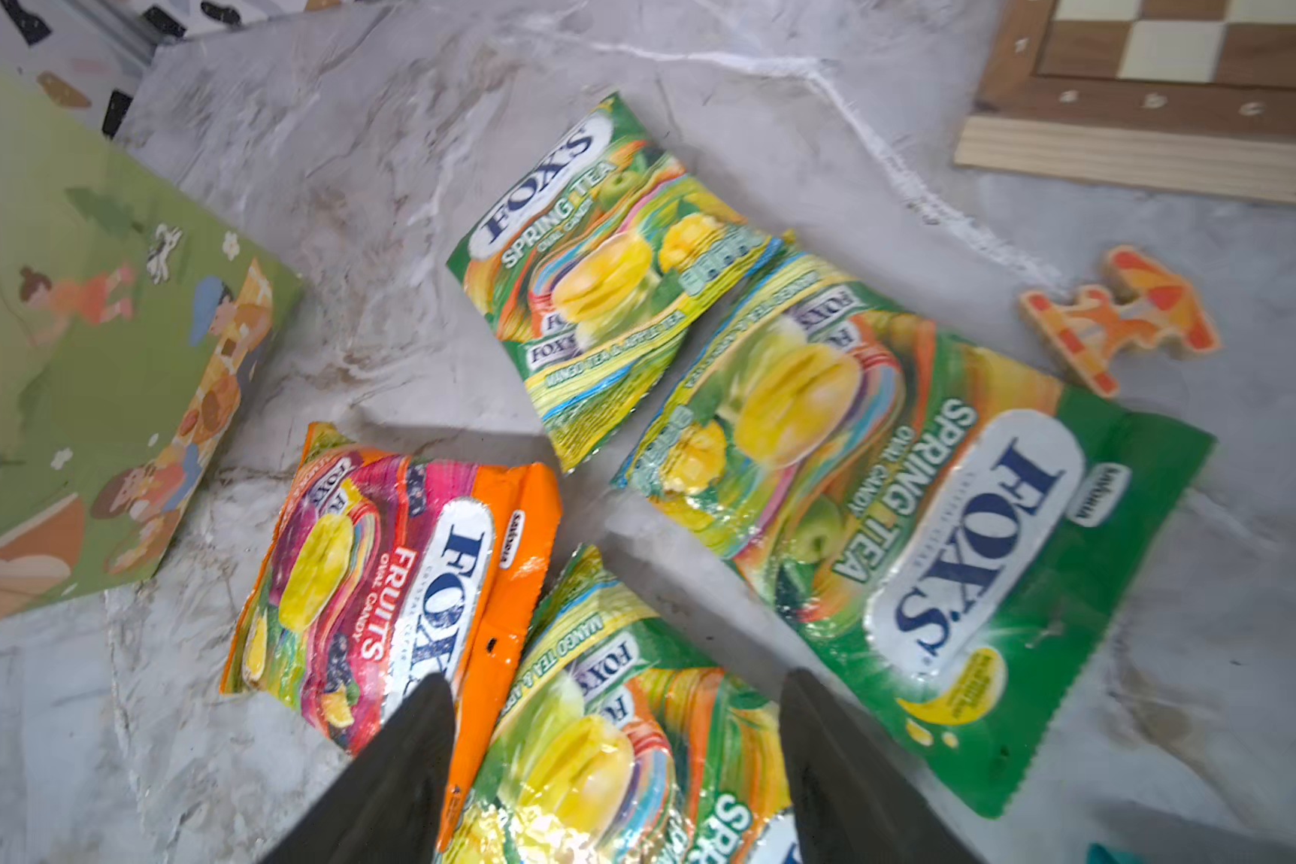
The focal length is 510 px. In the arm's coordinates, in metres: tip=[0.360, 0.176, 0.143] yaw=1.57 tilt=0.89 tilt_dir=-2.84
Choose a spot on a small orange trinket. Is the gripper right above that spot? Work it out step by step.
Small orange trinket: at (1126, 322)
Going straight down, the gripper lands at: (709, 657)
Error right in the image ≈ 0.159 m
Error up in the image ≈ 0.106 m
Image right, in the arm's axes = (cos(yaw), sin(yaw)) = (cos(1.57), sin(1.57)) = (0.001, 1.000)
Image up, in the arm's axes = (-sin(yaw), cos(yaw)) = (-1.000, 0.001)
Move = error right × image right + error up × image up = 0.159 × (0.001, 1.000) + 0.106 × (-1.000, 0.001) = (-0.106, 0.159) m
Goal = tip + move = (0.360, 0.176) + (-0.106, 0.159) = (0.254, 0.335) m
Length of the move = √((-0.106)² + 0.159²) = 0.191 m
Lined up (within 0.02 m)? 0.191 ≥ 0.02, so no
